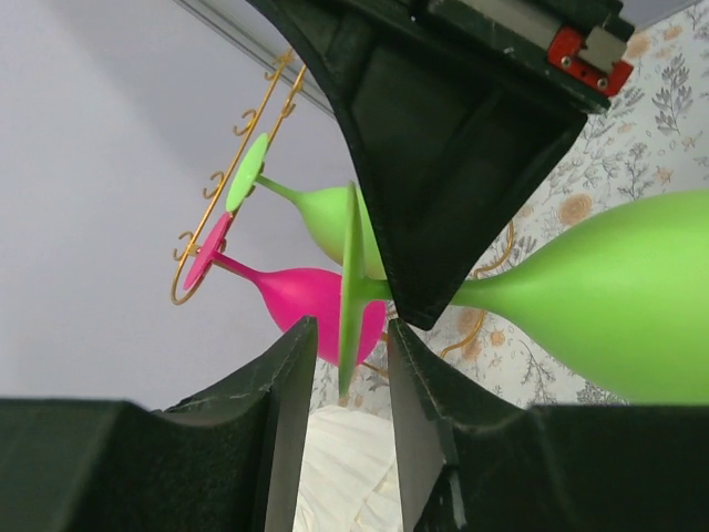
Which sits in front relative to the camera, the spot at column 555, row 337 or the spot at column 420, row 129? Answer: The closer one is the spot at column 420, row 129.
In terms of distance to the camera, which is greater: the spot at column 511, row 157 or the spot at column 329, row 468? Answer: The spot at column 329, row 468, it's more distant.
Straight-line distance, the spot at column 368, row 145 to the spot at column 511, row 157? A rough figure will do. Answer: 40 mm or so.
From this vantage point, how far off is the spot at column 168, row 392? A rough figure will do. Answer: The depth is 675 mm.
